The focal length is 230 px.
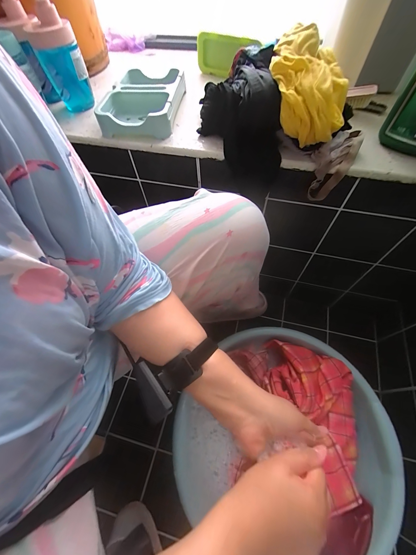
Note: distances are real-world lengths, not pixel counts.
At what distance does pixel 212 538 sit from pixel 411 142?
0.595 metres

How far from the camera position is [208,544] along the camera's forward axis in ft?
0.682

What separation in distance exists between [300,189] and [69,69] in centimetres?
53.0

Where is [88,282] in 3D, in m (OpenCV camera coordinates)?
(-0.120, 0.005, 0.230)

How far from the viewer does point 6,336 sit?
5.81 inches

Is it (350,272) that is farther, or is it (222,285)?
(350,272)

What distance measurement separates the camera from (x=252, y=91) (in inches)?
14.07

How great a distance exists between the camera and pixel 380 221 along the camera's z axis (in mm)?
458

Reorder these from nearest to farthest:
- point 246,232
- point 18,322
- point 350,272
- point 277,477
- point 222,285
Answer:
point 18,322
point 277,477
point 246,232
point 222,285
point 350,272

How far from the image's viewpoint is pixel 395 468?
0.443m

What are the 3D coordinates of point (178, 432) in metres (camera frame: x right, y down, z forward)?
(-0.065, 0.341, 0.502)

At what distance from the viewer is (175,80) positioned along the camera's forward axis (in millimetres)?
481

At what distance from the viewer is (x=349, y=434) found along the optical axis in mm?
472

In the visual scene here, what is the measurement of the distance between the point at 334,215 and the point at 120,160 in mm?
471

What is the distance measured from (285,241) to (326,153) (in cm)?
22.9

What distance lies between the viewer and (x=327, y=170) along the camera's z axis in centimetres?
39.6

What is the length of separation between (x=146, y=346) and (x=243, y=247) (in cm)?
19.0

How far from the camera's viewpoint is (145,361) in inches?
11.75

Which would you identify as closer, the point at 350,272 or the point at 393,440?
the point at 393,440

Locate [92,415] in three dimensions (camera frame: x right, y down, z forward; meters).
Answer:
(-0.139, 0.166, 0.276)

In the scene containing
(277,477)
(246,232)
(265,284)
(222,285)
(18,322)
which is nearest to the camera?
(18,322)

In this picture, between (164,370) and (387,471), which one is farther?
(387,471)

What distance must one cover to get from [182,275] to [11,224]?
0.693 ft
